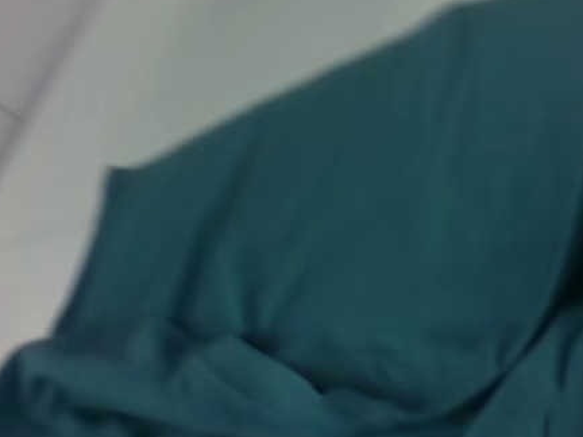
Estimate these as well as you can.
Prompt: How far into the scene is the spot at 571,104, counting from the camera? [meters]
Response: Approx. 0.426 meters.

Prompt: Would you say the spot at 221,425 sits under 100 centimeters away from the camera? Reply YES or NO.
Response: YES.

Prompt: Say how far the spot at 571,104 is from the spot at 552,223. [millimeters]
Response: Approx. 74 millimeters.

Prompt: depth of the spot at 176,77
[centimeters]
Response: Approx. 80.7 centimeters.

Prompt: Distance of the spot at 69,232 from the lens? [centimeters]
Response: Approx. 77.3 centimeters.

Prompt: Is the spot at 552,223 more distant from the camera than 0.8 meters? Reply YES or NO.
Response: NO.

